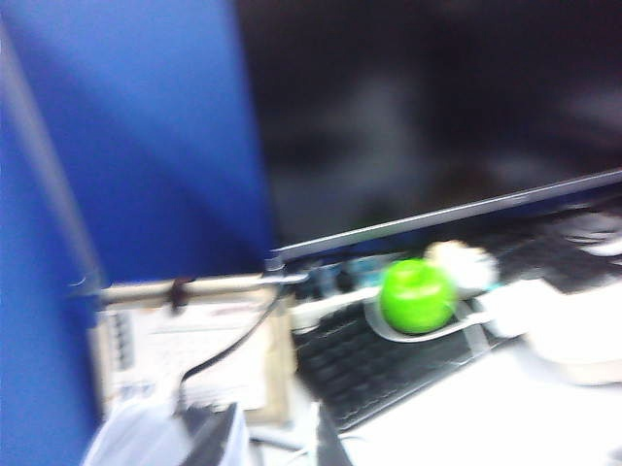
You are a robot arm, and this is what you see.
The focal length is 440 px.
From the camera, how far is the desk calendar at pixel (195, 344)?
17.8 in.

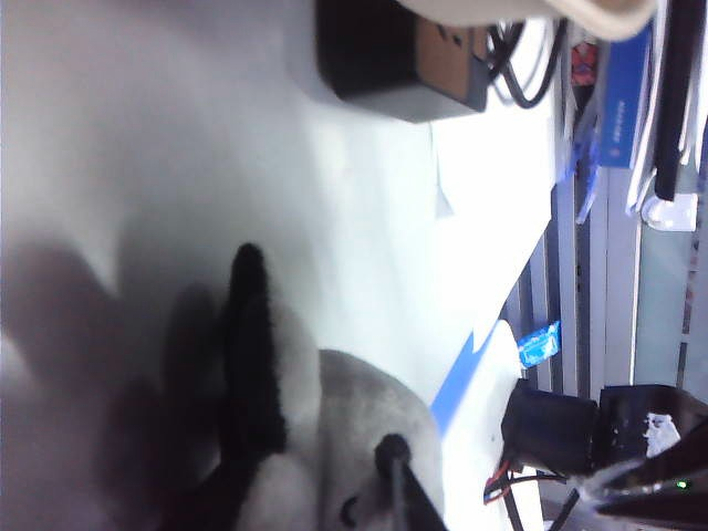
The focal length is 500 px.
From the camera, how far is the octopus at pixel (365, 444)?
4.3 in.

